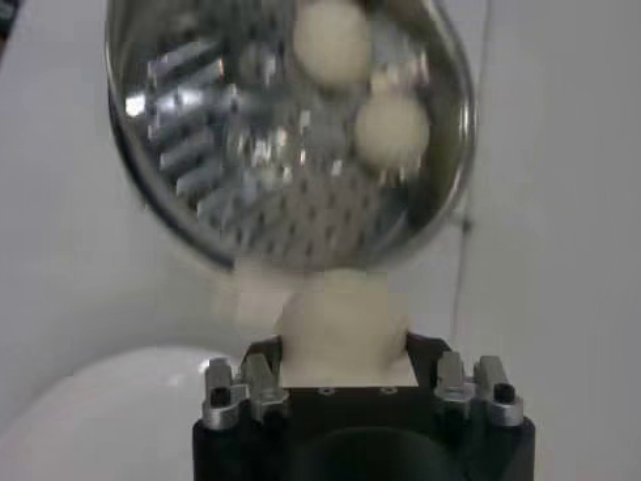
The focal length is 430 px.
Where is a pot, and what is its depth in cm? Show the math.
Position in the image: (285, 132)
Edges: (115, 136), (475, 136)
Size in pixels = 475 - 115 = 360 px
Physical size ≈ 29.0 cm
Depth = focal length · physical size / size in pixels = 430 · 29.0 / 360 = 34.6 cm
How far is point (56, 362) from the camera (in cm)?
41.7
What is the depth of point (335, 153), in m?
0.400
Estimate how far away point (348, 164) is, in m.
0.404
